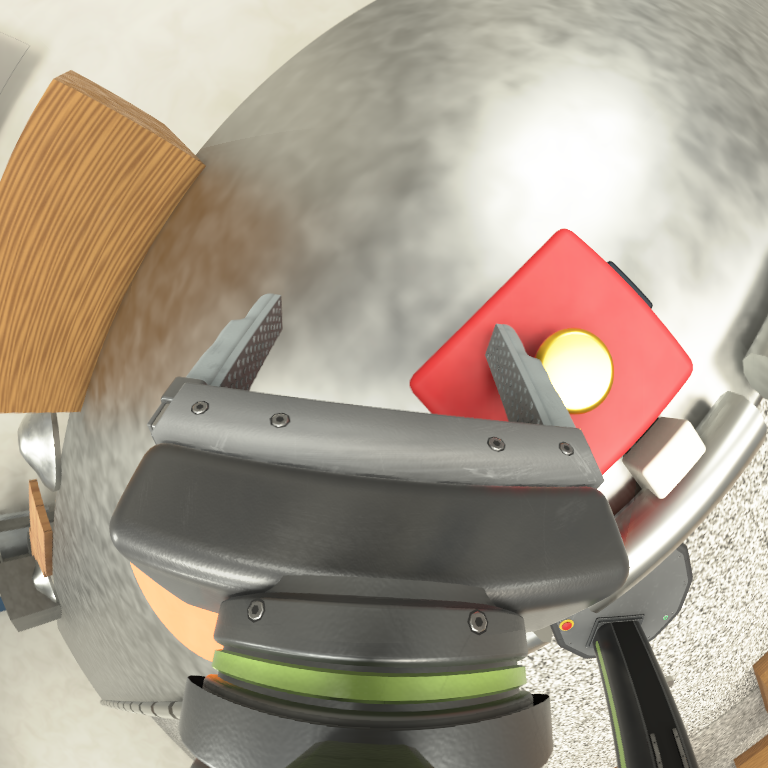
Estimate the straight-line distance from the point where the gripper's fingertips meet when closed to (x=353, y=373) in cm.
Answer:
18.1

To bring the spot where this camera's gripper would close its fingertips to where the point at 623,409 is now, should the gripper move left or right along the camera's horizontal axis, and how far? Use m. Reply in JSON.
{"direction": "right", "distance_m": 0.127}

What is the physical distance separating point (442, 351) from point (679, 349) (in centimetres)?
14.3

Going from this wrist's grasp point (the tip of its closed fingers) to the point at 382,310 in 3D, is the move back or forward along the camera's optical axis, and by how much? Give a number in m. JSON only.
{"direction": "forward", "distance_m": 0.168}

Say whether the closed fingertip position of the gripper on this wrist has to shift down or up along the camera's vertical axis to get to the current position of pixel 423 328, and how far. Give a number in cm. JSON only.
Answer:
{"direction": "up", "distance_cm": 2.4}

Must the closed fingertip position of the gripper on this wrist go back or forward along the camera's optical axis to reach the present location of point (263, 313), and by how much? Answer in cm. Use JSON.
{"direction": "back", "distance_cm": 2.6}

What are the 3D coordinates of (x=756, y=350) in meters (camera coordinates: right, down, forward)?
(0.343, -0.031, 0.161)

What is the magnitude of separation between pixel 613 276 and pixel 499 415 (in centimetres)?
10.5

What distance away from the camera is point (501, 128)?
0.286 m

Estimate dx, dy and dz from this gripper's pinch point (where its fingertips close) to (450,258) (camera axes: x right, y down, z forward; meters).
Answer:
(0.064, -0.094, 0.145)

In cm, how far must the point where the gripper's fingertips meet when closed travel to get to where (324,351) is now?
20.1

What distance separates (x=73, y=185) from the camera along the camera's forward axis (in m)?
0.289

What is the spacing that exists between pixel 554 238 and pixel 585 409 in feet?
0.332

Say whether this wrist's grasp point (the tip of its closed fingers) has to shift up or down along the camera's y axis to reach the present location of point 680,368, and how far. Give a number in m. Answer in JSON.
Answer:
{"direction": "down", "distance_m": 0.021}

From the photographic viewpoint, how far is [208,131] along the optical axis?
64.77 inches

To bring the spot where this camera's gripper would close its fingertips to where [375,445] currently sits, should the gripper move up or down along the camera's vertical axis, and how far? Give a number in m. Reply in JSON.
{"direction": "down", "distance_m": 0.043}

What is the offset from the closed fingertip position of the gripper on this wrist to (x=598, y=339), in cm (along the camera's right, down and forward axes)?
(9.5, 1.0, -3.4)

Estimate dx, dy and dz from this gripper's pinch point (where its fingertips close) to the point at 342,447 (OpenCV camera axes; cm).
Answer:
(-1.1, 4.3, -9.3)

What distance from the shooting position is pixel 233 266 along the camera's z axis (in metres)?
0.407

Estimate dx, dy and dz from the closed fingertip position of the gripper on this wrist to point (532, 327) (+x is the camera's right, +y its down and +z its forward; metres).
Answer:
(0.078, -0.001, 0.003)
